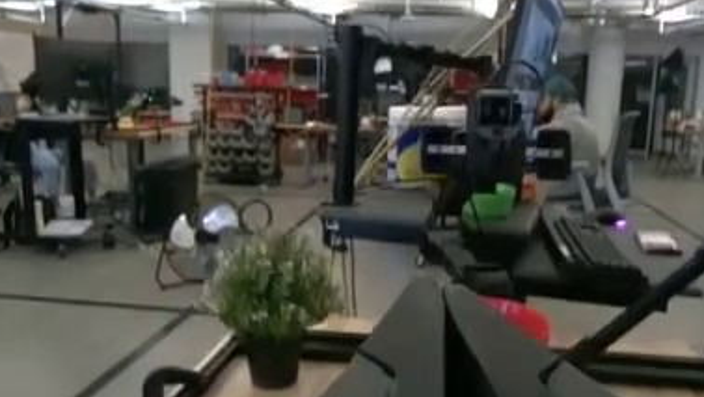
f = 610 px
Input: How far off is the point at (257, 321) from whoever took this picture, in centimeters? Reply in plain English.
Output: From where the picture was taken, the point at (257, 321) is about 81 centimeters away.
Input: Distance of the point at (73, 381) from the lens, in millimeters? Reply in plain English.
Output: The depth of the point at (73, 381) is 2323 millimeters.
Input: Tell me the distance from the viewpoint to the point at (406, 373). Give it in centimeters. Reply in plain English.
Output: Seen from the camera, the point at (406, 373) lies at a depth of 7 centimeters.
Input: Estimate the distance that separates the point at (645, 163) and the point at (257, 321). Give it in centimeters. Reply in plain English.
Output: The direct distance between the point at (645, 163) and the point at (257, 321) works out to 437 centimeters.
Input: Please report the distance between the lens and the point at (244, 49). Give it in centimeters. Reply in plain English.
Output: The camera sees the point at (244, 49) at a depth of 484 centimeters.
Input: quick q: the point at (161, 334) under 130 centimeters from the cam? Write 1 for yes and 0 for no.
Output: 0
